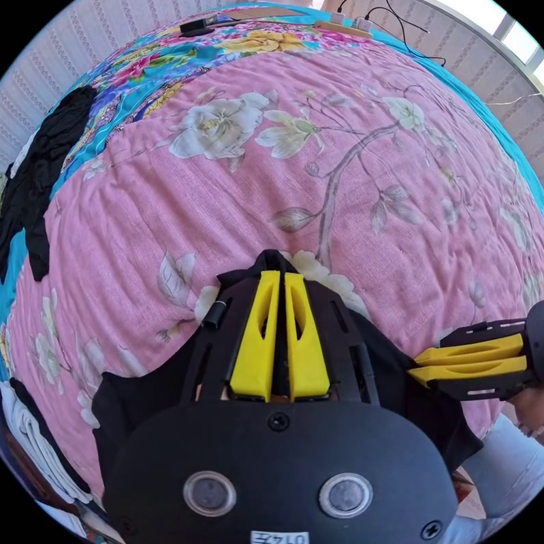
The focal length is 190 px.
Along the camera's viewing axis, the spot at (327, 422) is 4 cm out.
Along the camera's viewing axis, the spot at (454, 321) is 17 cm out.
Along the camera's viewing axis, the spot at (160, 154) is 20 cm out.
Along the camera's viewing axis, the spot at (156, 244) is 19 cm out.
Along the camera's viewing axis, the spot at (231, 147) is 20 cm out.
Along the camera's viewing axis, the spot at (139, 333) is 18 cm out.
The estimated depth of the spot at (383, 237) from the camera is 18 cm.
